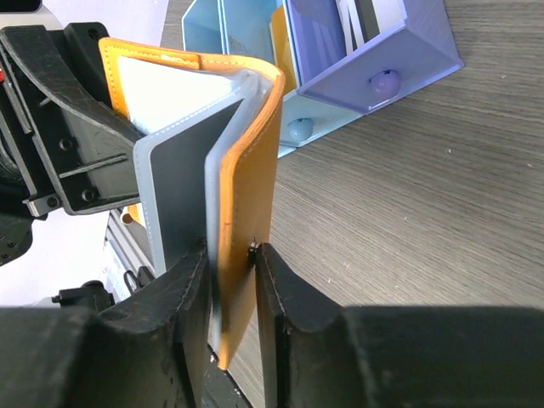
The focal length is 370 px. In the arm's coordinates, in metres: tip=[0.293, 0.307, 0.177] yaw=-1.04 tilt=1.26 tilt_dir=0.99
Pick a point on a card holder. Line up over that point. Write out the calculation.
Card holder: pixel (237, 161)
Where the gripper would land: (430, 251)
Error right in the image ≈ 0.043 m (measured in the arm's xy plane; from this camera angle, the point appears left of the landing spot)
Error up in the image ≈ 0.021 m
Image right, in the arm's axes = (cos(yaw), sin(yaw)) = (cos(-1.04), sin(-1.04)) = (0.506, -0.862)
Image up, in the arm's axes = (-sin(yaw), cos(yaw)) = (0.862, 0.506)
Move = error right * image right + error up * image up = 0.043 * (0.506, -0.862) + 0.021 * (0.862, 0.506) = (0.040, -0.026) m
Target = tip + move = (0.293, 0.307) + (0.040, -0.026) = (0.333, 0.281) m
Distance to move = sqrt(0.040^2 + (-0.026)^2) = 0.048 m
Lined up to begin with (within 0.02 m)? 0.048 >= 0.02, so no
